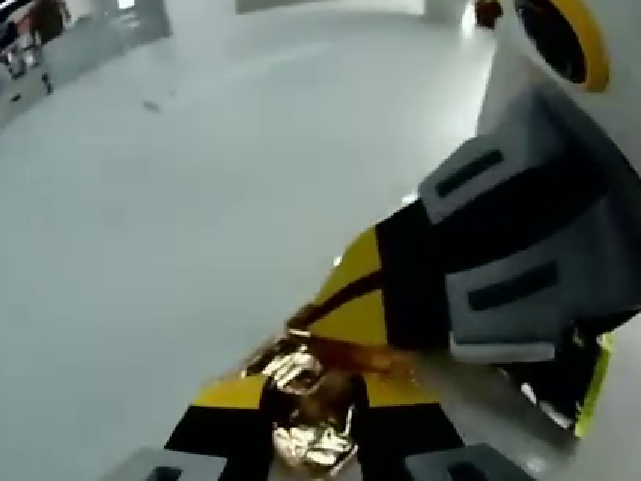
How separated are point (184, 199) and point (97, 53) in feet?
3.081

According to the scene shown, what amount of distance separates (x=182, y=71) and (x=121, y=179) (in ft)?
0.957

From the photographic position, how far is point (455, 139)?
0.818 feet

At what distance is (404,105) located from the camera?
290 mm

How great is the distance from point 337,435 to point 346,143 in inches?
8.07

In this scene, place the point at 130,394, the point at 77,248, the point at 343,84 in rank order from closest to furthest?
the point at 130,394
the point at 77,248
the point at 343,84

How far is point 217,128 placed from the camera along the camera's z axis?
27.4cm

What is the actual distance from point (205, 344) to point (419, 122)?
25.0 cm

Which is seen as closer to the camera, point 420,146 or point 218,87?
point 420,146

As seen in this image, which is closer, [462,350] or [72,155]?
[462,350]

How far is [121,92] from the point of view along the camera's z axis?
1.312 feet

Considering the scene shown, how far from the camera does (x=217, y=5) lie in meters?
2.022

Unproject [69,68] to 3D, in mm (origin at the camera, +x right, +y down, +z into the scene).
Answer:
(-761, -536, 644)

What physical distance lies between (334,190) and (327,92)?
0.166m

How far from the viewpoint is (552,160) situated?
7.4 cm

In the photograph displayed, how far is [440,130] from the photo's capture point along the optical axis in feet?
0.852

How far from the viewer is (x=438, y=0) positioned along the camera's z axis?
0.670m

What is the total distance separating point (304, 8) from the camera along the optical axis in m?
0.842

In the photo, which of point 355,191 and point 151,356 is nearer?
point 151,356

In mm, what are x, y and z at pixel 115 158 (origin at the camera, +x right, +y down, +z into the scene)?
(-199, -81, 257)

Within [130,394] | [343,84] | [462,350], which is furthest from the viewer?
[343,84]

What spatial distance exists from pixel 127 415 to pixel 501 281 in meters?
0.159

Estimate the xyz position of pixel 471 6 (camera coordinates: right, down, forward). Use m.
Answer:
(0.493, -0.736, 0.724)
